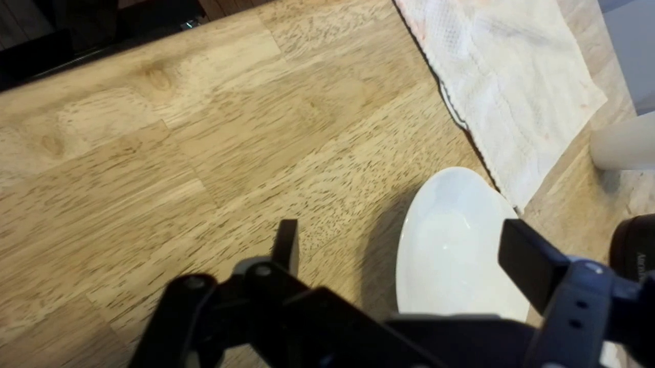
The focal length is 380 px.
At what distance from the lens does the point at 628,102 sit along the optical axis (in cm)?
57.8

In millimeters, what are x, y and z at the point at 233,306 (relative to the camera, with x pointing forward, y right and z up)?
(111, -29, -35)

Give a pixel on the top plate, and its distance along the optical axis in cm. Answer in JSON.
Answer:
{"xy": [450, 261], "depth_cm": 32.7}

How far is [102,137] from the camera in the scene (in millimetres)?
207

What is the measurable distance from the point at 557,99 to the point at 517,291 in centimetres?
24.1

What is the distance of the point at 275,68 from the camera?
26.6cm

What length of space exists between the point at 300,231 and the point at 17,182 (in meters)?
0.16

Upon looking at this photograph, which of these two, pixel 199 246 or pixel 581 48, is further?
pixel 581 48

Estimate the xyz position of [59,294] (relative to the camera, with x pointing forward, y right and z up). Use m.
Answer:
(0.191, -0.138, -0.055)

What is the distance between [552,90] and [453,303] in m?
0.30

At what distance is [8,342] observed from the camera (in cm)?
17.9

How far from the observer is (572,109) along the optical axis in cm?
47.0

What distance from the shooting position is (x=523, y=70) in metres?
0.42

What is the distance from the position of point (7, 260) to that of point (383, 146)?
0.809 feet

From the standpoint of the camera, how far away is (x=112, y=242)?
0.672ft

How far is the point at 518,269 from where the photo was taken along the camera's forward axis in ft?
0.47

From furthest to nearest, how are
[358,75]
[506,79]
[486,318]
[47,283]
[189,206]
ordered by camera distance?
[506,79] > [358,75] > [189,206] > [47,283] > [486,318]

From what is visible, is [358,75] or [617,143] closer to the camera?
[358,75]
